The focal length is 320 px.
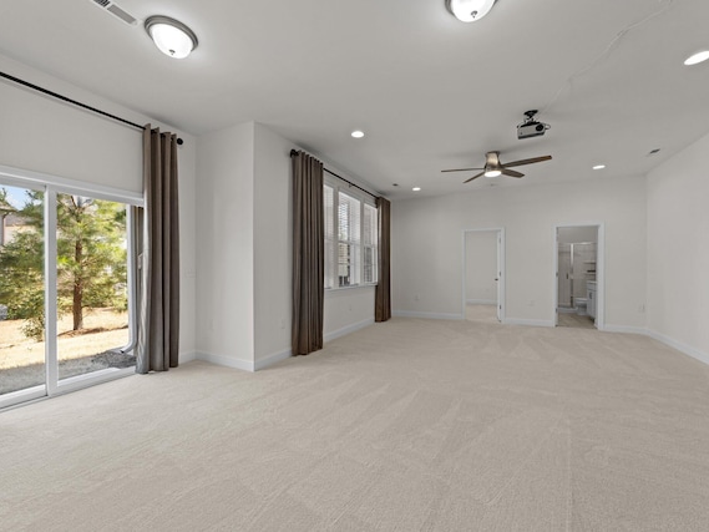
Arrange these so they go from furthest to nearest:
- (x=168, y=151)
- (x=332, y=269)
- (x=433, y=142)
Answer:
(x=332, y=269) → (x=433, y=142) → (x=168, y=151)

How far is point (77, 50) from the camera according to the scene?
2400mm

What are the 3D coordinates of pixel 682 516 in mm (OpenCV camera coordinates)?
(1564, 1197, 1547)

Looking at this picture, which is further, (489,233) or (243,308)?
(489,233)

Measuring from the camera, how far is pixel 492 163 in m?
4.43

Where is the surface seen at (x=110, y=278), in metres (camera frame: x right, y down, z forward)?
(-2.87, 0.14, 3.72)

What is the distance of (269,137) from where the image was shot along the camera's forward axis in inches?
153

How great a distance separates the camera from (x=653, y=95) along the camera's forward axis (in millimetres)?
3065

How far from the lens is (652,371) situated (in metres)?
3.62

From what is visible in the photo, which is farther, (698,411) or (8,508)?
(698,411)

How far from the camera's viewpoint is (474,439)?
220 centimetres

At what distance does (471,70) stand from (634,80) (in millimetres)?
1475

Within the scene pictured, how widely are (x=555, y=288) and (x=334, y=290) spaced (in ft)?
14.7

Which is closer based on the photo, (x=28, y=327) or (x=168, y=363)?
(x=28, y=327)

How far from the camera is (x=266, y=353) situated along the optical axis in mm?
3811

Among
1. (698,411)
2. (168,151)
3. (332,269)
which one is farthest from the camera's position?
(332,269)

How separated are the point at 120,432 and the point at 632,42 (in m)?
4.62

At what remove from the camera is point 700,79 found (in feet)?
9.18

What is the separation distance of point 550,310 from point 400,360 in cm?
414

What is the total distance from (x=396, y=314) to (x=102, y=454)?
6.51 meters

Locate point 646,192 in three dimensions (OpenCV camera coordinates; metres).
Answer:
(5.19, -1.31, 5.76)

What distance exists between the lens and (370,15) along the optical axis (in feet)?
6.76

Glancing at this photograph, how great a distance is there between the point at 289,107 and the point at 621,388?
431 cm
